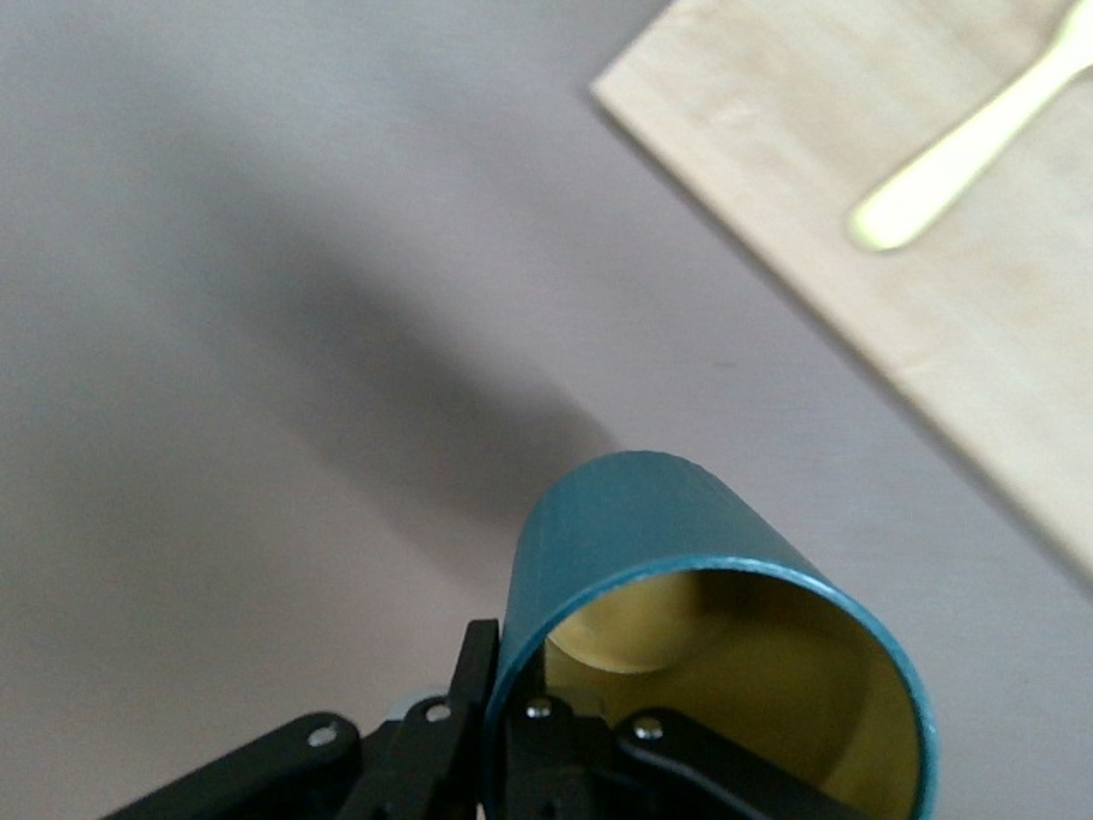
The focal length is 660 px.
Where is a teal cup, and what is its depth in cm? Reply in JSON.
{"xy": [658, 597], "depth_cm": 19.6}
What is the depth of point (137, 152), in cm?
31.7
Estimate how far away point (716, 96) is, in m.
0.275
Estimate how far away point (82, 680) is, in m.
0.320
